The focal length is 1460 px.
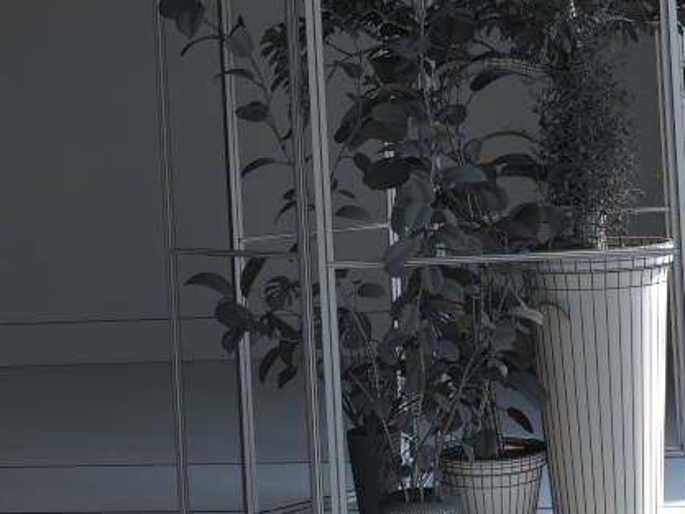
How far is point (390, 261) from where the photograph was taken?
14.6ft

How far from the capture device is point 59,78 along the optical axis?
1085cm

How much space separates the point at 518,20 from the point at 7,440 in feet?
15.1

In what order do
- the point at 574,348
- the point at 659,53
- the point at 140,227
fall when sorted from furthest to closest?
the point at 140,227 > the point at 659,53 > the point at 574,348

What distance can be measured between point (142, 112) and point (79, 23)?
0.82 meters

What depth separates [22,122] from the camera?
1094 cm

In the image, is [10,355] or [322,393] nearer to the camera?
[322,393]

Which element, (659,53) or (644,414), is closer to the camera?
(644,414)

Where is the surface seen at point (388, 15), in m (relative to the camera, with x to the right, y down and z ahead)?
(0.17, -0.90, 5.37)

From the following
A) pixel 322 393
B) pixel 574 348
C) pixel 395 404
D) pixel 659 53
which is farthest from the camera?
pixel 322 393

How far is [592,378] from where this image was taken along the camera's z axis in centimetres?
512

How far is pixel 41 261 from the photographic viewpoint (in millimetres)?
10993

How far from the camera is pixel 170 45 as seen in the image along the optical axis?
420 inches

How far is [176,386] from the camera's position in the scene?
5214 mm

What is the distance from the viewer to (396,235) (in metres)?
6.10

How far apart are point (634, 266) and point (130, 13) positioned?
6.48 meters

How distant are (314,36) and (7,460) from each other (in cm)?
390

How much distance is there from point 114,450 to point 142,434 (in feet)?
1.37

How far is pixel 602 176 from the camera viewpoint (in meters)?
5.22

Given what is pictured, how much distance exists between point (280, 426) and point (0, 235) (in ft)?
12.7

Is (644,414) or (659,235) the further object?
(659,235)

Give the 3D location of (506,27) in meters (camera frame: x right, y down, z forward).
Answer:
(0.52, -0.73, 4.56)

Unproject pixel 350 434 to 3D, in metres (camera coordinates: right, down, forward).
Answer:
(0.03, 0.69, 5.77)
